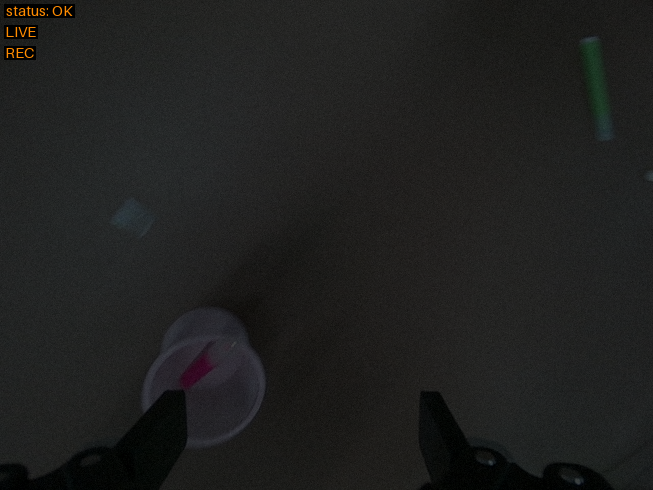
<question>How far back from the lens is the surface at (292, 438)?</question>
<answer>Roughly 44.2 cm from the viewpoint.</answer>
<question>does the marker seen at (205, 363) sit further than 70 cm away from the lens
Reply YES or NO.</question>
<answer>NO.</answer>
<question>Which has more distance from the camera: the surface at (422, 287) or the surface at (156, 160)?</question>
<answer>The surface at (422, 287) is further away.</answer>
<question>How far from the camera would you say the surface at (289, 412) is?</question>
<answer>It's 43.6 cm away.</answer>
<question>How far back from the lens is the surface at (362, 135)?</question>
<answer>The surface at (362, 135) sits about 41.3 cm away.</answer>
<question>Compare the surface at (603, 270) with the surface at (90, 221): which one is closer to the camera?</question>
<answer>The surface at (90, 221), by the look of it.</answer>
